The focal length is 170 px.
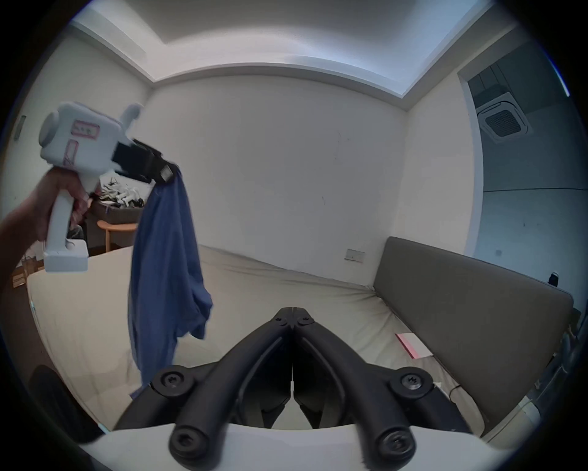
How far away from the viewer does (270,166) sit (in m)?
1.402

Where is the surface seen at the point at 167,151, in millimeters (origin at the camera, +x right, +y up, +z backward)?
(-1364, 908, -1392)

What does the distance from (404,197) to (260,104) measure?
1580mm

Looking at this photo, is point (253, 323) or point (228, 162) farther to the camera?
point (228, 162)

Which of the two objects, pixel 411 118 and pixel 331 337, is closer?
pixel 331 337

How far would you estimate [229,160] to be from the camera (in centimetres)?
140.0

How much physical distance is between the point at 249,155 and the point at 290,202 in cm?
56.3

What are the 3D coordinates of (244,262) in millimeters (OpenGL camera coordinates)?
(-401, -217, -1355)

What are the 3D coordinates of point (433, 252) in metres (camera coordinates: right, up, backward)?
(0.800, -0.098, -0.786)

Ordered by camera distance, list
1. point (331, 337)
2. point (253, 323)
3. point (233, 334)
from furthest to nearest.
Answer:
point (253, 323), point (233, 334), point (331, 337)

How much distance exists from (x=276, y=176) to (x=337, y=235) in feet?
2.364

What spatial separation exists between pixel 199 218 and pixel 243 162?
65.7cm

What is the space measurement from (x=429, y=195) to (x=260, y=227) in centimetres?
136.4

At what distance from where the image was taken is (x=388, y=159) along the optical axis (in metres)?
1.360

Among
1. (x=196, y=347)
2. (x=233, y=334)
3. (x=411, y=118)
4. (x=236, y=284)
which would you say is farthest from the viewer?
(x=411, y=118)

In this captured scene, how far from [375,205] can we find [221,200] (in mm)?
1364

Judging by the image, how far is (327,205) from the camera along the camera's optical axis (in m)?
1.429

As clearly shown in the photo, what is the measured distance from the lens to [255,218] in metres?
1.455

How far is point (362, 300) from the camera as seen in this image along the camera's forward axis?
114.8 centimetres

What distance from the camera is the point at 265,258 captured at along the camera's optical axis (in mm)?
1490

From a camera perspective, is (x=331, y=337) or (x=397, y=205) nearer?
(x=331, y=337)

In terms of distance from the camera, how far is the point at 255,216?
1.453 meters

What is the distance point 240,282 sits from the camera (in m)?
1.014
